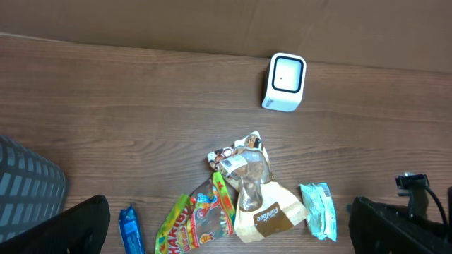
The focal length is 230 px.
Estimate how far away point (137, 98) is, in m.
0.56
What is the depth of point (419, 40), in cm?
59.3
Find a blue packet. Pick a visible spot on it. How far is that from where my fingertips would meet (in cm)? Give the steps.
Where the fingertips would meet: pixel (225, 208), depth ≈ 9.5 cm
Blue packet: pixel (129, 221), depth ≈ 43.0 cm
Forward = object depth − fingertip depth = 43.0 − 9.5 = 33.5 cm
Right of the fingertips ≈ -18.5 cm
Down from the fingertips ≈ 14.4 cm
Distance = √(forward² + right² + down²) = √(33.5² + (-18.5)² + 14.4²) = 40.9 cm
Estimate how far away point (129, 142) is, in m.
0.52
